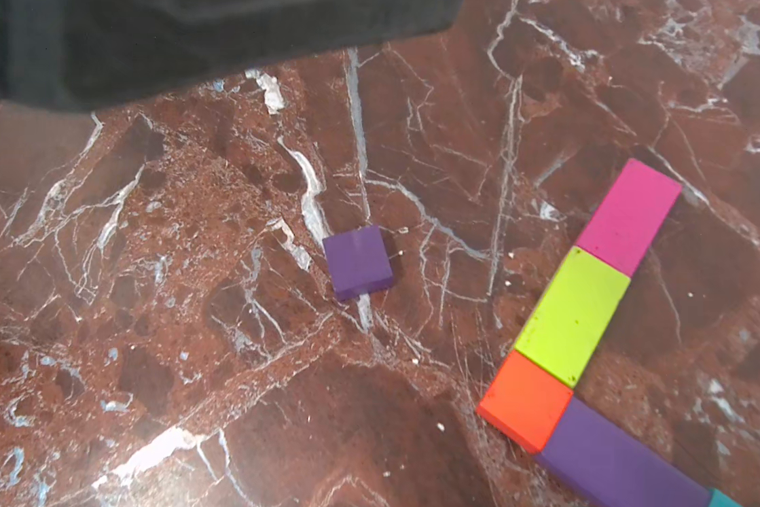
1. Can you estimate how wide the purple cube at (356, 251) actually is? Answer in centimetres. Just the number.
3.0
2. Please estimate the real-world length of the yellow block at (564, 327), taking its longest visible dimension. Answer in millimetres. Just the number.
58
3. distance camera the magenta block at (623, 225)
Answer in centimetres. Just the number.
22.8
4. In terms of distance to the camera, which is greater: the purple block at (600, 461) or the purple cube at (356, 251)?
purple cube
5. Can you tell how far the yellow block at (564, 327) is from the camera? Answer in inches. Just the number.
8.3
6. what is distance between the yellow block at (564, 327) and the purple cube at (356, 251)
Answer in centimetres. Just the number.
10.4
